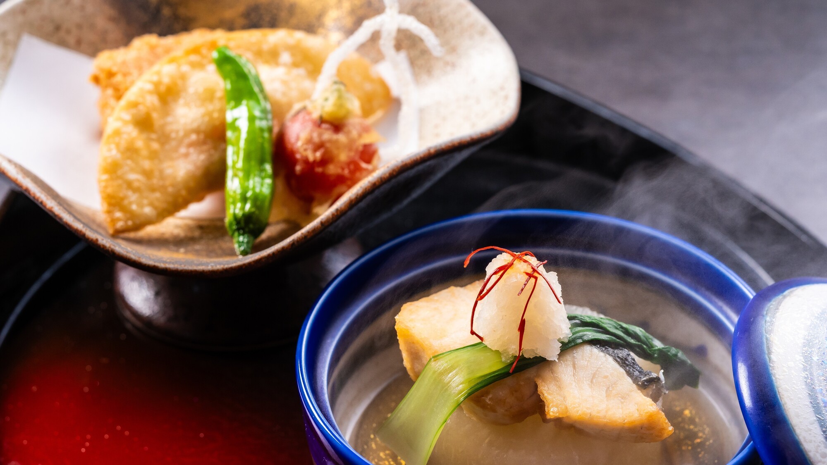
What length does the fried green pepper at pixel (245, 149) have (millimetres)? My estimate is 68 mm.
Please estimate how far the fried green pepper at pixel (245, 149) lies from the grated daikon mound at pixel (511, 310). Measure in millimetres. Looks like 151 mm.
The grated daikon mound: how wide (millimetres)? About 26 mm, judging by the image.
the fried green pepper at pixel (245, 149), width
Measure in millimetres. My estimate is 16 mm.
